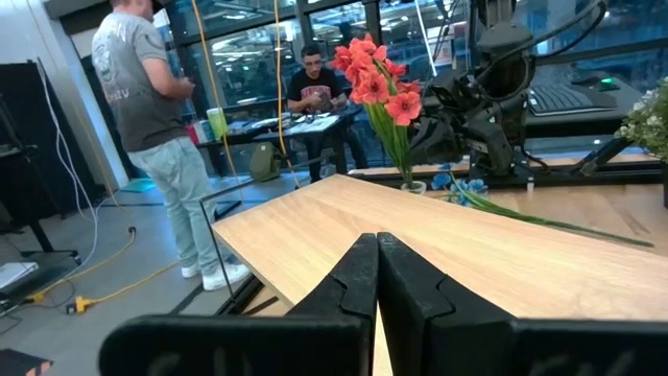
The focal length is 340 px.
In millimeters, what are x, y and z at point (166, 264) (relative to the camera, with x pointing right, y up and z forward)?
(-1202, -518, 2365)

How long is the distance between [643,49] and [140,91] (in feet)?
12.085

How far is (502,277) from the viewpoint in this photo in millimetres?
229

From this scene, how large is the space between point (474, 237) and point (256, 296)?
35.0cm

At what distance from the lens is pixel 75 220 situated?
11.754ft

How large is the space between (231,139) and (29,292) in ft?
5.762

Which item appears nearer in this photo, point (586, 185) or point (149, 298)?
point (586, 185)

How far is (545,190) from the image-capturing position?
0.670 metres

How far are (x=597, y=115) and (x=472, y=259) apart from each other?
34.44 inches

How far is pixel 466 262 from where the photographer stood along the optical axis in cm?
25.2

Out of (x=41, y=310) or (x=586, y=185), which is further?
(x=41, y=310)

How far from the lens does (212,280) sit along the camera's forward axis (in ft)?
6.328

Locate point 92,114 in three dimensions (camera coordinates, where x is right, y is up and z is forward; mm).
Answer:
(-2756, 864, 3764)

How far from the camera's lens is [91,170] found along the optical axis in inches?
150.55

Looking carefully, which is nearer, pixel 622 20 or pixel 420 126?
pixel 420 126

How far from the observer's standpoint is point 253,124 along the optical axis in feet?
8.012

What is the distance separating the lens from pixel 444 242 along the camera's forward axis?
0.930 ft
